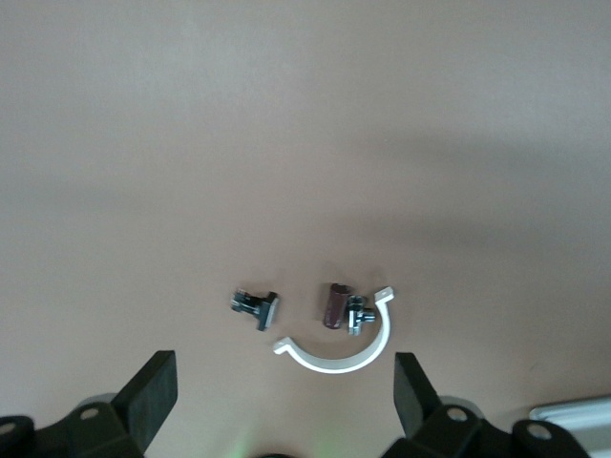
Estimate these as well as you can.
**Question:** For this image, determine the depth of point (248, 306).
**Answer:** 54.3 cm

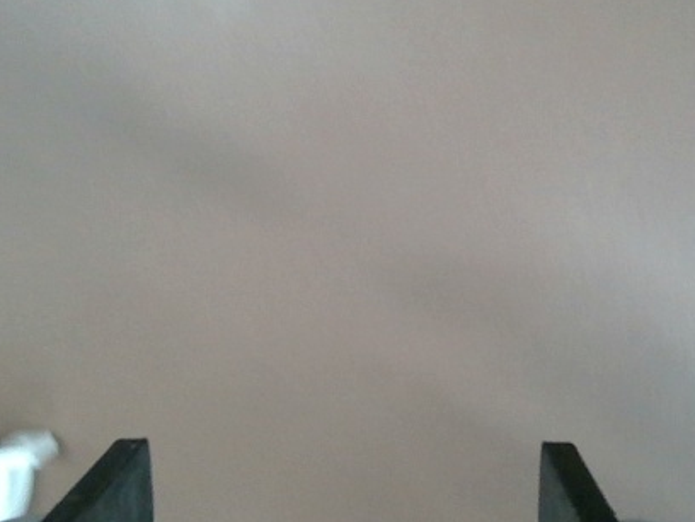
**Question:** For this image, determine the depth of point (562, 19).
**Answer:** 35.3 cm

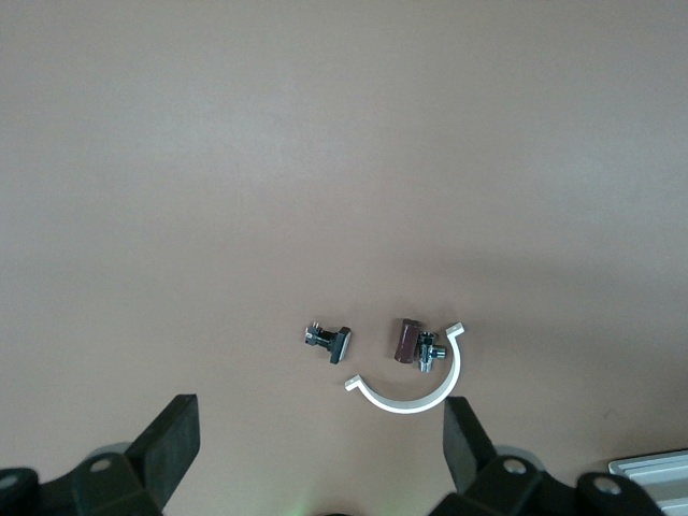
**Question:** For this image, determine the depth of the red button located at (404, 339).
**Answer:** 61.6 cm

